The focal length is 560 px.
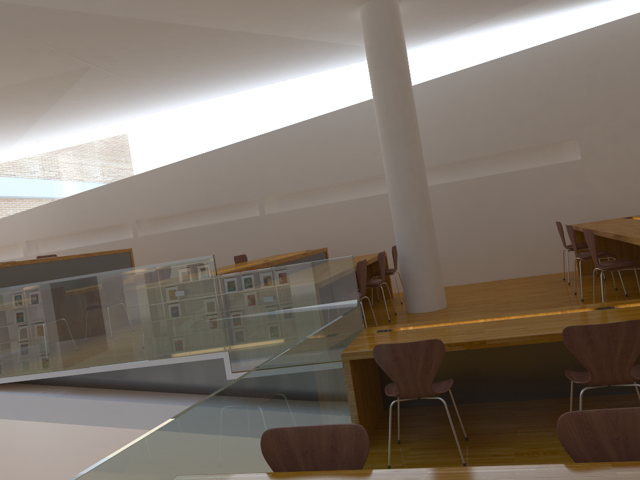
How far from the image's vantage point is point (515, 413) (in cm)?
362

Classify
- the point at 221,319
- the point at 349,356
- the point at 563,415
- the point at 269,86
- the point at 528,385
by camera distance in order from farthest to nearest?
1. the point at 269,86
2. the point at 221,319
3. the point at 528,385
4. the point at 349,356
5. the point at 563,415

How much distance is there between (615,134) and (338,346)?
5.21 meters

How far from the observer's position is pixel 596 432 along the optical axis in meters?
1.66

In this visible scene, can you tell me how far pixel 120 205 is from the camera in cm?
896

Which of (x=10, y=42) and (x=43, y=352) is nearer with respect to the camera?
(x=43, y=352)

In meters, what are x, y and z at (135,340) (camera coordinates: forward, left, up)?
(4.56, 1.51, -0.82)

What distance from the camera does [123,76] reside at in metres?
7.13

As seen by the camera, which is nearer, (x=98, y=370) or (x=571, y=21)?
(x=98, y=370)

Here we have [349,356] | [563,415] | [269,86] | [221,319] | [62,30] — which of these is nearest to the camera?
[563,415]

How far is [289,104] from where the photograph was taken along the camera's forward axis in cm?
820

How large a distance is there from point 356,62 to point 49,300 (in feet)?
16.7

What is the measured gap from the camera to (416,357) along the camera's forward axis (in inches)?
118

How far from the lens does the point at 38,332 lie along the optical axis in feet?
15.6

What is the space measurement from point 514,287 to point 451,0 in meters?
3.29

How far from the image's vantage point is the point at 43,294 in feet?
15.5

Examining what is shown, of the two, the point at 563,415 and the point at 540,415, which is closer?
the point at 563,415

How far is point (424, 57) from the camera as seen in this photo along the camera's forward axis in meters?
7.62

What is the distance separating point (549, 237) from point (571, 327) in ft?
15.6

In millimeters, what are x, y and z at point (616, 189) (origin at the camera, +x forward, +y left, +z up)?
(6939, -3662, 625)

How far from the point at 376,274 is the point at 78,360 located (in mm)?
3452

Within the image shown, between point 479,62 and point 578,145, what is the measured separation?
65.3 inches

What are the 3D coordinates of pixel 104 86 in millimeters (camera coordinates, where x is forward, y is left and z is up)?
(7359, 2837, 2018)
